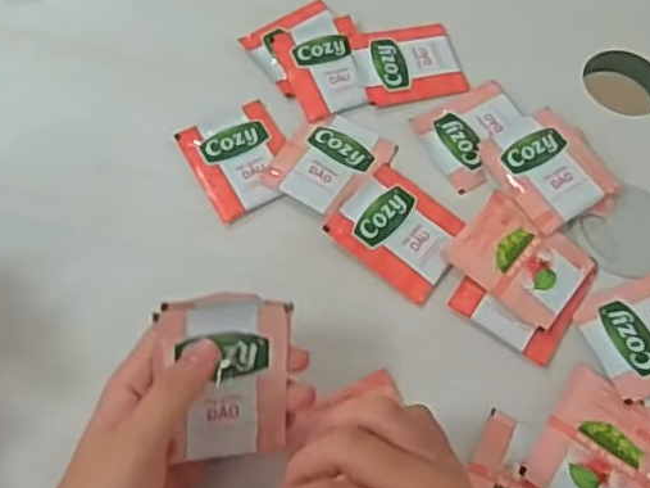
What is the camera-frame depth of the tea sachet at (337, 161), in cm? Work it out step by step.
Opposite edges: (282, 196), (364, 127)
Physical size across the view ≈ 7.1 cm
Apparent size = √((364 - 282)² + (196 - 127)²) = 107 px
Focal length ≈ 730 px
Distance = focal length × physical size / apparent size = 730 × 7.1 / 107 = 48.4 cm
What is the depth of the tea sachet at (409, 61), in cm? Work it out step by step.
Opposite edges: (358, 73), (457, 55)
Physical size across the view ≈ 7.4 cm
Apparent size = √((457 - 358)² + (73 - 55)²) = 101 px
Distance = focal length × physical size / apparent size = 730 × 7.4 / 101 = 53.5 cm
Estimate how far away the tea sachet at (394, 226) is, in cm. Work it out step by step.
Opposite edges: (345, 199), (445, 275)
Physical size across the view ≈ 7.9 cm
Apparent size = √((445 - 345)² + (275 - 199)²) = 126 px
Distance = focal length × physical size / apparent size = 730 × 7.9 / 126 = 45.8 cm
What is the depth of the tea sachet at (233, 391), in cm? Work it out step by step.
Opposite edges: (220, 293), (220, 460)
Physical size across the view ≈ 8.2 cm
Apparent size = 460 - 293 = 167 px
Distance = focal length × physical size / apparent size = 730 × 8.2 / 167 = 35.8 cm
